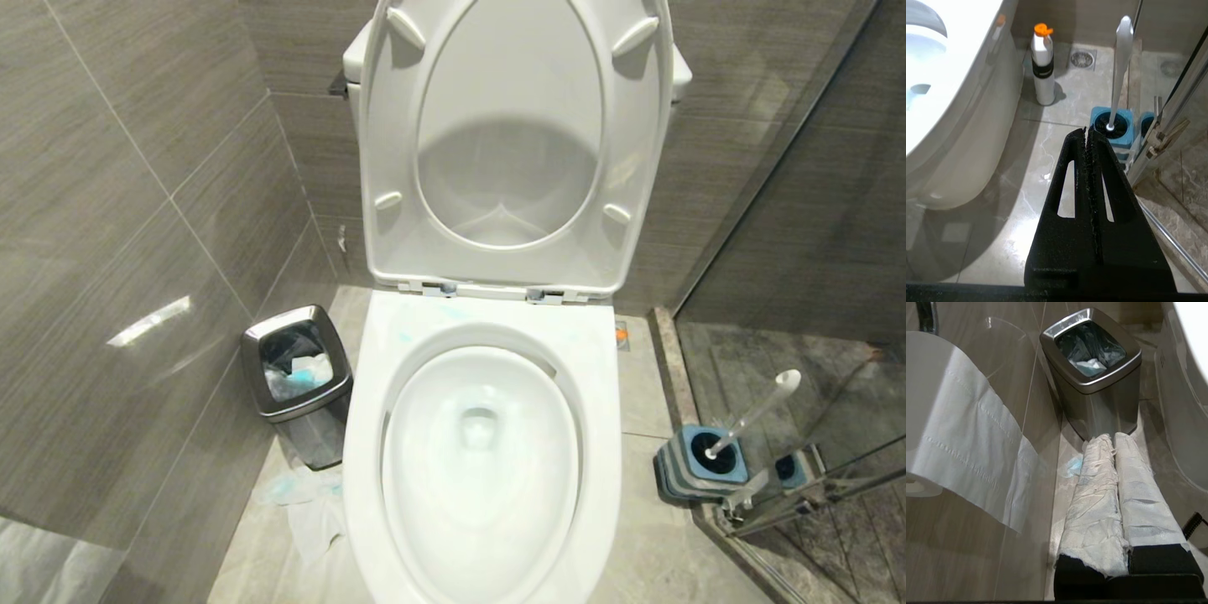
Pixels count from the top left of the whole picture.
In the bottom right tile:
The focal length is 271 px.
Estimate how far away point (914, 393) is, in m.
0.173
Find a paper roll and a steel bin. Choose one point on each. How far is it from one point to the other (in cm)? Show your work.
Paper roll: at (922, 419), depth ≈ 17.1 cm
Steel bin: at (1093, 381), depth ≈ 56.9 cm
Difference in the image plane ≈ 18.3 cm
Depth difference = 56.9 − 17.1 = 39.8 cm
Total distance = √(difference in the image plane² + depth difference²) = √(18.3² + 39.8²) = 43.8 cm
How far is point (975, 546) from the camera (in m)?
0.390
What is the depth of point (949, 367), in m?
0.190
